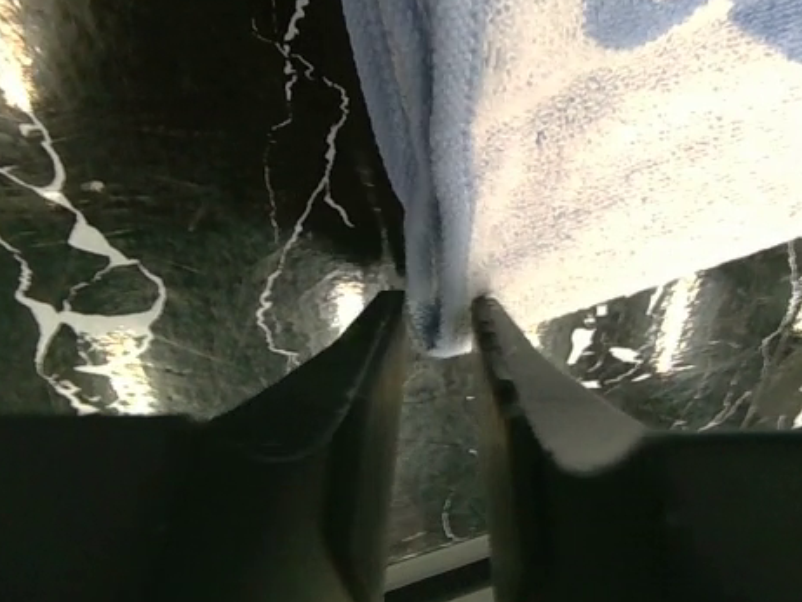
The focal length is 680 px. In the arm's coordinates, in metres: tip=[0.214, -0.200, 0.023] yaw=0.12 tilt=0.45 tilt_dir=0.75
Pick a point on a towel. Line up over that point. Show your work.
Towel: pixel (670, 39)
Where the gripper would land: (437, 315)
Offset right in the image: about 0.044 m
Offset up in the image: about 0.058 m
Image right, in the arm's axes = (cos(yaw), sin(yaw)) = (cos(0.12), sin(0.12)) = (0.993, 0.120)
Image up, in the arm's axes = (-sin(yaw), cos(yaw)) = (-0.120, 0.993)
Move = offset right * image right + offset up * image up = 0.044 * (0.993, 0.120) + 0.058 * (-0.120, 0.993) = (0.037, 0.063) m
Target = tip + move = (0.214, -0.200) + (0.037, 0.063) = (0.251, -0.137) m
Length of the move = sqrt(0.037^2 + 0.063^2) = 0.073 m
Lined up before the move (within 0.02 m)? 0.073 >= 0.02, so no
